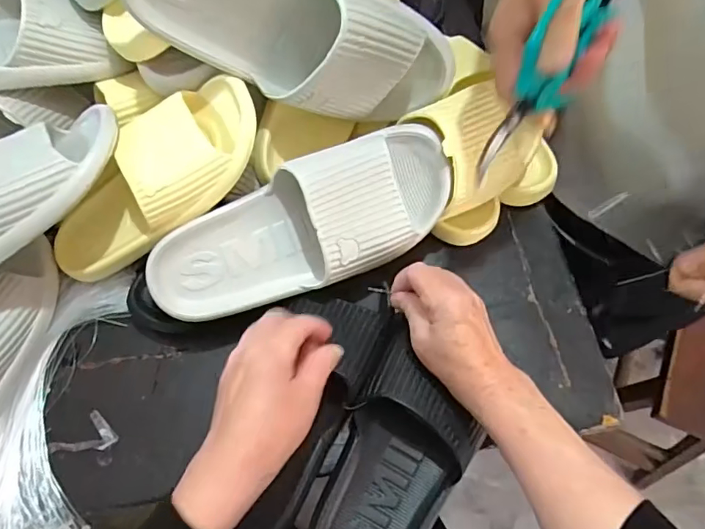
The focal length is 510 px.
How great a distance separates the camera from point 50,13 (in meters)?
0.444

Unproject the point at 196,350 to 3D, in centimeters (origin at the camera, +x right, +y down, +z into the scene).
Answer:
(-15.3, 8.4, 48.4)

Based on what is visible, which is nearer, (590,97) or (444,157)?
(444,157)

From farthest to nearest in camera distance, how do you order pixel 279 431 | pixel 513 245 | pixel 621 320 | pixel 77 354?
pixel 621 320 → pixel 513 245 → pixel 77 354 → pixel 279 431

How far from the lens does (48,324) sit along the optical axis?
474 mm

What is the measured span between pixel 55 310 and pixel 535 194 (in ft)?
1.656

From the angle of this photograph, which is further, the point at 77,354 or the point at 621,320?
the point at 621,320

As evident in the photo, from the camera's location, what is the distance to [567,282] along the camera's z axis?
1.779 ft

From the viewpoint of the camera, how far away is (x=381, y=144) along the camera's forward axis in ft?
1.460

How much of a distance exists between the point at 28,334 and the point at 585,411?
0.526m

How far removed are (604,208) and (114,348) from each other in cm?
55.9

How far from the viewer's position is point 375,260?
1.487 ft

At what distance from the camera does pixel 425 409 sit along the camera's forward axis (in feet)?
1.363

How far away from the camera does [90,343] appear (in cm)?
48.5

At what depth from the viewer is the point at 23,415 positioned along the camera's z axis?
1.475ft

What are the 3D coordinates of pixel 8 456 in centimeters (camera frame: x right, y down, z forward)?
(-31.2, 17.4, 43.4)

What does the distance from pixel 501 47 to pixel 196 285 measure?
12.10 inches

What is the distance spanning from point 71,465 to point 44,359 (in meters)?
0.104

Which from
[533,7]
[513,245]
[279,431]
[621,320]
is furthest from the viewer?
[621,320]

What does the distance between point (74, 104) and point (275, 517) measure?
463 mm

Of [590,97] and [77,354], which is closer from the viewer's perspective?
[77,354]

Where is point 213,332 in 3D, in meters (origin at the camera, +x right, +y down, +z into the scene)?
(-0.136, 0.066, 0.485)

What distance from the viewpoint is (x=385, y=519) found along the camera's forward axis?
0.434m
